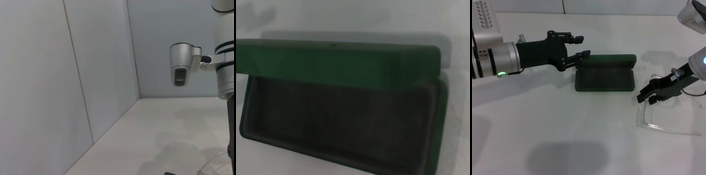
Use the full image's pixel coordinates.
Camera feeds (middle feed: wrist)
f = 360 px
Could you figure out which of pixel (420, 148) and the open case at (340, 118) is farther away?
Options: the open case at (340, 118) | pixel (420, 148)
the open case at (340, 118)
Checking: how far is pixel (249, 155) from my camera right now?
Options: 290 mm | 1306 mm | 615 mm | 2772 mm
290 mm
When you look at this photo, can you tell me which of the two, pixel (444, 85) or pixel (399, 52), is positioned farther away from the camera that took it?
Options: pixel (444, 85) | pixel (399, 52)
pixel (444, 85)
